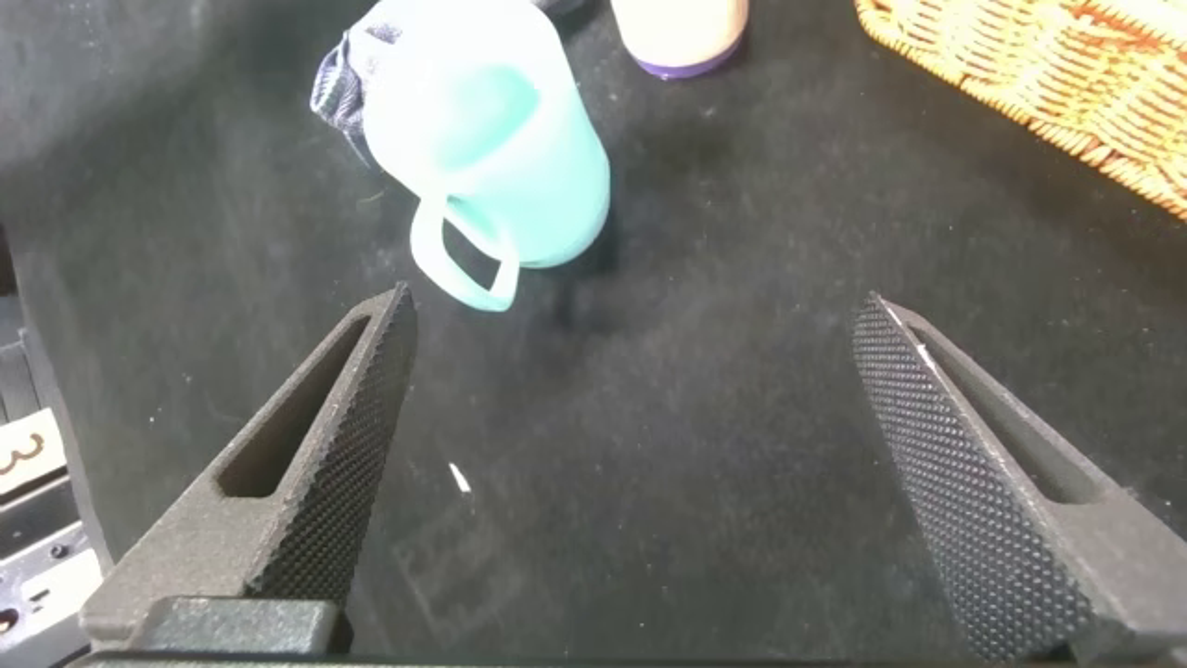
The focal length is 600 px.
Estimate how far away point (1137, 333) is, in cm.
20.6
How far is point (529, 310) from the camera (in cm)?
28.5
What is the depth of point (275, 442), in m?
0.09
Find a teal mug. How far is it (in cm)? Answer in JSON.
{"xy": [479, 132], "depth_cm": 23.3}
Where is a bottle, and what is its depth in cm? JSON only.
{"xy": [681, 34], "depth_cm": 27.7}
